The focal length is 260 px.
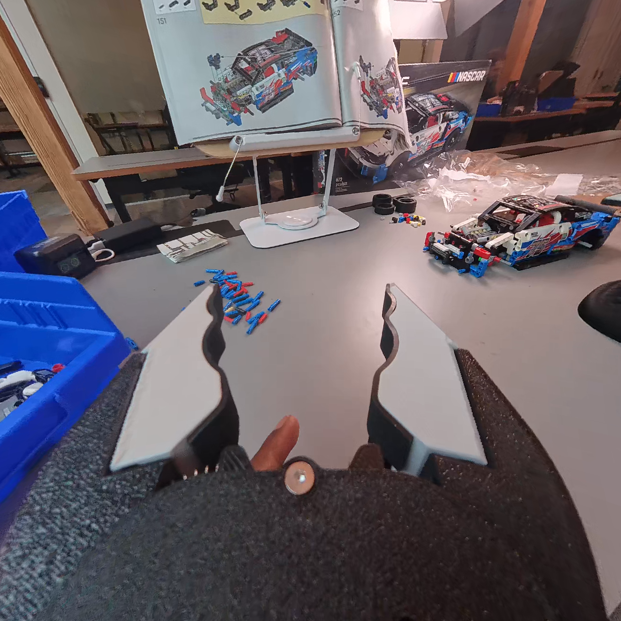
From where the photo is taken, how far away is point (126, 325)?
0.321 m

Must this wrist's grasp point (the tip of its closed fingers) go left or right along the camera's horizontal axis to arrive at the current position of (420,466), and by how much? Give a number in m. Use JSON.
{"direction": "right", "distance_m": 0.027}

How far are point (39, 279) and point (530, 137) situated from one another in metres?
4.341

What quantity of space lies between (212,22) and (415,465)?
55.3 cm

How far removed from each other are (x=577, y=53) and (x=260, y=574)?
6.330 metres

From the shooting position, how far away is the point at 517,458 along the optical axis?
59mm

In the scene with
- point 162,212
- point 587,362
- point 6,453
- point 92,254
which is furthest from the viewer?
point 162,212

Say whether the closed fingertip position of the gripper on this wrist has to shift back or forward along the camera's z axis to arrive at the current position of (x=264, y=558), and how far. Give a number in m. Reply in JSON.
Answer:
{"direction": "back", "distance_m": 0.111}

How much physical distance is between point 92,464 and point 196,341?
4.2 cm

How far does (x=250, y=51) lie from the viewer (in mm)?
377

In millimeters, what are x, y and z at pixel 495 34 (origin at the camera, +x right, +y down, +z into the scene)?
(2226, -3316, 3126)

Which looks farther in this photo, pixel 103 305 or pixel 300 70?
pixel 300 70

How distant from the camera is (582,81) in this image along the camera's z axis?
3688mm

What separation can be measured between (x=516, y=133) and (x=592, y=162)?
300.4 cm

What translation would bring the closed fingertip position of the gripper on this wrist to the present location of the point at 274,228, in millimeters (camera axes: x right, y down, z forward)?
(-75, -157, 391)

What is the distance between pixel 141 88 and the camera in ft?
9.563

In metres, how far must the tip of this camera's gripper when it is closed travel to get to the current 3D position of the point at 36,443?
0.214

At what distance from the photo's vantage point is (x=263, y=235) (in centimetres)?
51.4

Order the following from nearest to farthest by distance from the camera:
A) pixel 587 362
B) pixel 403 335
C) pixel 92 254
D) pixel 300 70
1. pixel 403 335
2. pixel 587 362
3. pixel 300 70
4. pixel 92 254

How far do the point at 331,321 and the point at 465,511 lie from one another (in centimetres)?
26.3

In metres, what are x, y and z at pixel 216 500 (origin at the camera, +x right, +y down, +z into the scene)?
(-0.017, 0.035, 0.048)

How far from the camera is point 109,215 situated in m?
2.994

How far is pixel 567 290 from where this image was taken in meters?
0.331

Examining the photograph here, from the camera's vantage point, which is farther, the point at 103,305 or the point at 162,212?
the point at 162,212

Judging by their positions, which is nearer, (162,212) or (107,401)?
(107,401)

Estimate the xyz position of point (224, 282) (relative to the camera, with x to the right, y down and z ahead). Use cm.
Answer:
(-12.6, -4.1, 38.4)

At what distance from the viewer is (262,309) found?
0.333m
